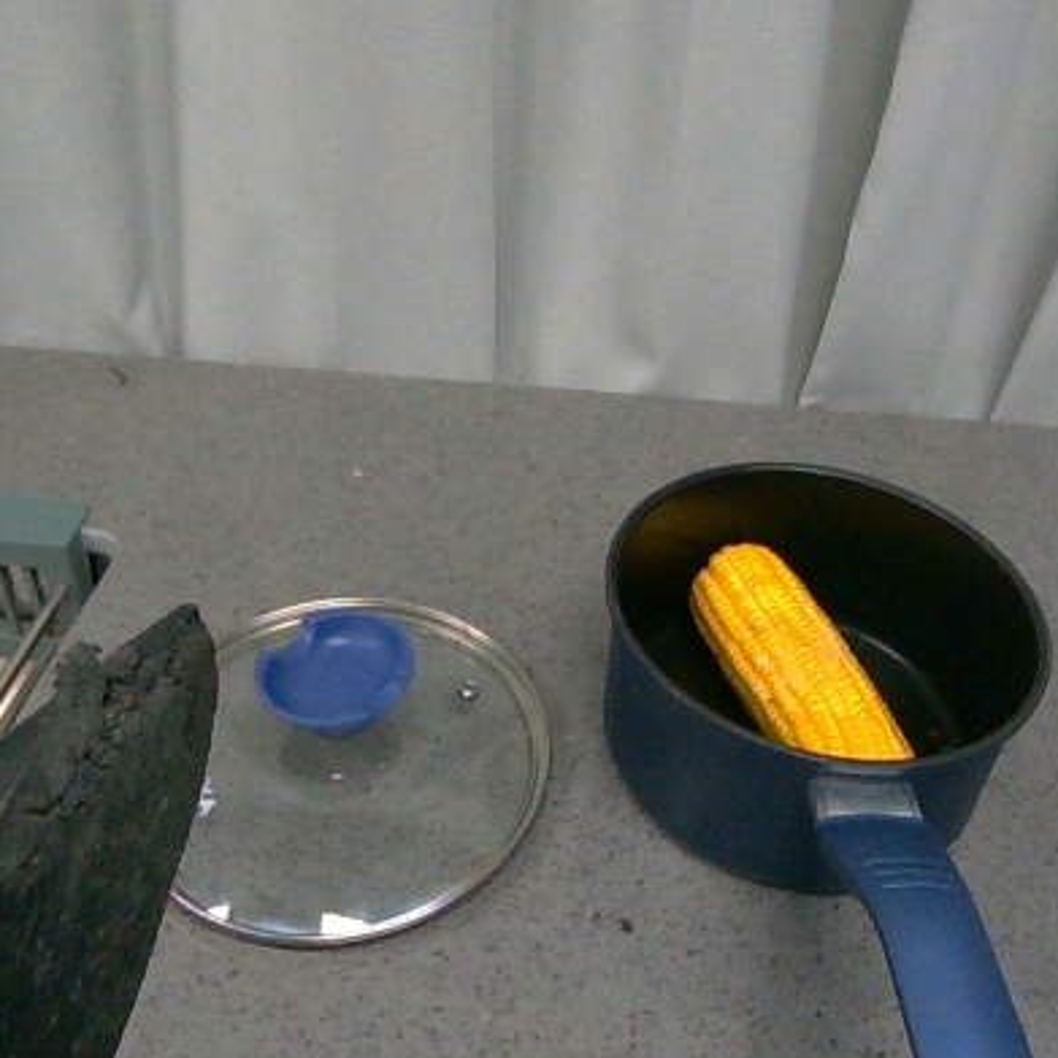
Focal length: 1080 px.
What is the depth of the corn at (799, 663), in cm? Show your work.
True size: about 4.6 cm
Edge pixels: (744, 700), (839, 637)
Size in the image = sqrt((839 - 744)^2 + (700 - 637)^2) = 114 px
Distance = focal length * true size / size in the image = 1080 * 4.6 / 114 = 43.6 cm
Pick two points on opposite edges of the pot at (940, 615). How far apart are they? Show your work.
True size: about 13.7 cm
Edge pixels: (618, 766), (988, 776)
Size in the image = sqrt((988 - 618)^2 + (776 - 766)^2) = 370 px
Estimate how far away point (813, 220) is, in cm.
63.9
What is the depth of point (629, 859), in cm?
41.3
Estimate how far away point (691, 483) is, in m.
0.469
